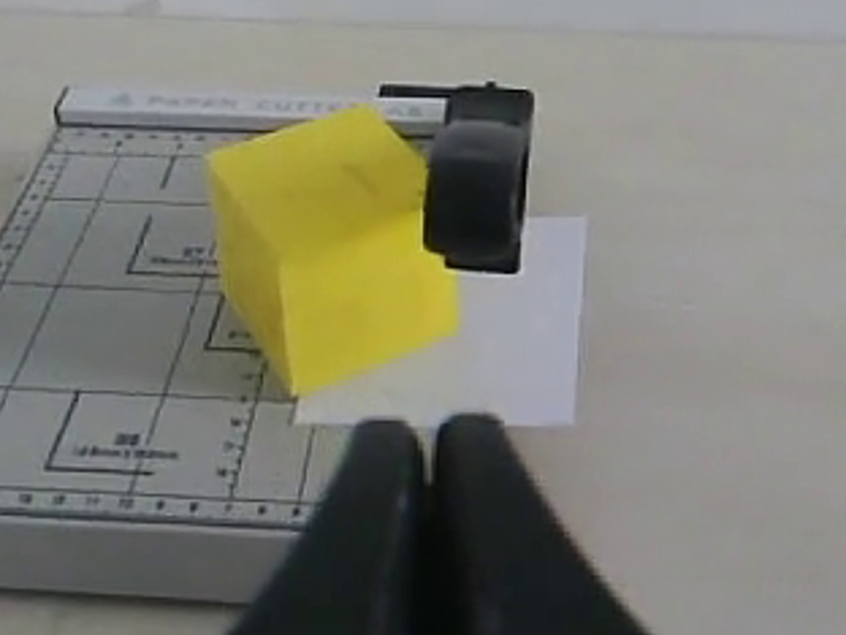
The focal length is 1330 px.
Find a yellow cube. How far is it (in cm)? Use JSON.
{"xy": [334, 280], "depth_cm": 41.0}
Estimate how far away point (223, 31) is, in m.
0.703
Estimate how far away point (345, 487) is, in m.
0.101
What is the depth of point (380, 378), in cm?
43.5
